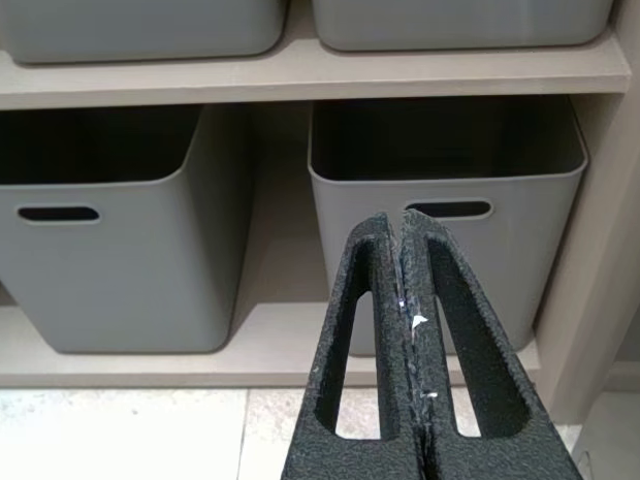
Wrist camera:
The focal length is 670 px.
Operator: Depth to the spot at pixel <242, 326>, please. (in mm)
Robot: roughly 876mm
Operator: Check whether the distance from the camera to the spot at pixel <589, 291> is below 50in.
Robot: yes
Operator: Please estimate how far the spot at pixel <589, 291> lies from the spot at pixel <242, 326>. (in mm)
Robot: roughly 441mm
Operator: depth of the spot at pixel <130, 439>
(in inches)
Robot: roughly 32.2in
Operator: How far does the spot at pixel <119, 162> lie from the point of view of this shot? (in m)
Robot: roughly 0.914m
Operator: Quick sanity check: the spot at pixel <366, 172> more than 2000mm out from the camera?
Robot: no
